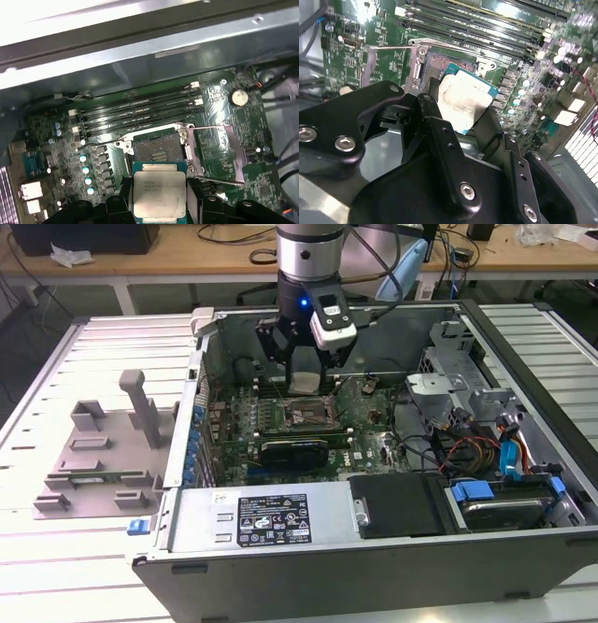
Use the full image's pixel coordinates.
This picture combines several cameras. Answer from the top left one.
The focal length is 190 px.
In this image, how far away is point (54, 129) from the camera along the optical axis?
0.234 m

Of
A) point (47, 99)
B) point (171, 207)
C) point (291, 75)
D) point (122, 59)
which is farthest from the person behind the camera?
point (291, 75)

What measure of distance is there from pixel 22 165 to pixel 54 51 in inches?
7.70

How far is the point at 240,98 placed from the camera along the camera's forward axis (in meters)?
0.227

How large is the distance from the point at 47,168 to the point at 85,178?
0.050 metres

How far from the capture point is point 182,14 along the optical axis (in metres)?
0.083

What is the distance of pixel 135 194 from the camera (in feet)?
0.495

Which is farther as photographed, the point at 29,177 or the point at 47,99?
the point at 29,177

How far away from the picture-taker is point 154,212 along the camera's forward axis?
0.151 metres

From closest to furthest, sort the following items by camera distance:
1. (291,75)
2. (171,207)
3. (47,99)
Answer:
(171,207) < (47,99) < (291,75)

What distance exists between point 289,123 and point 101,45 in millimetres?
269

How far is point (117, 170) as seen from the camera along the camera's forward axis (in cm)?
23.4

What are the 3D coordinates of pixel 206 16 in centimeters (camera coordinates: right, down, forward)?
(2.6, -4.4, 8.3)

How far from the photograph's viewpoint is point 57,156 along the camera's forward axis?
235mm

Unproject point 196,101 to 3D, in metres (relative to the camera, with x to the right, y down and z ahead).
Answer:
(0.056, -0.015, 0.217)

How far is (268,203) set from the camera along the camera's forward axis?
0.234 meters

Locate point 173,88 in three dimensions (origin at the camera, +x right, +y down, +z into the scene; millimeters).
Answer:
(30, -33, 230)

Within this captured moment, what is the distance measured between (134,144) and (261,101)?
0.170 metres

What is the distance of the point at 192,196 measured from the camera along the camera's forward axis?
5.19 inches

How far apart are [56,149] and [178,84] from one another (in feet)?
0.576

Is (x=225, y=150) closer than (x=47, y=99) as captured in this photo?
No

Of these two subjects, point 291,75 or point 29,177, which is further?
point 291,75
